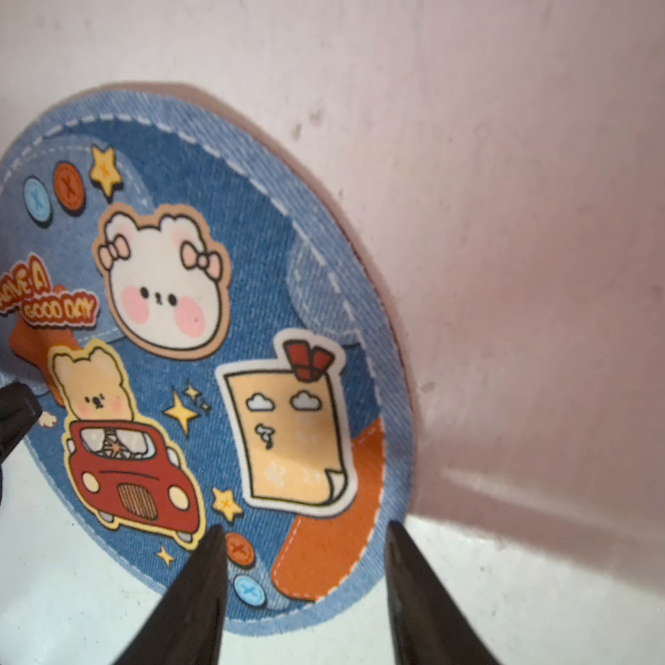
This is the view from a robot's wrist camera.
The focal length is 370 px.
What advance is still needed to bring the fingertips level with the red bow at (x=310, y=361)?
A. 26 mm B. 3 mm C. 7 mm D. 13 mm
A. 26 mm
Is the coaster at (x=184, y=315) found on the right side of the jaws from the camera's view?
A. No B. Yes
A. No
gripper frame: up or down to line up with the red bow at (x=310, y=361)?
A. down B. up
B. up
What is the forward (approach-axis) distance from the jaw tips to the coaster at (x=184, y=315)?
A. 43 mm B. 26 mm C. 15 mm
A. 43 mm
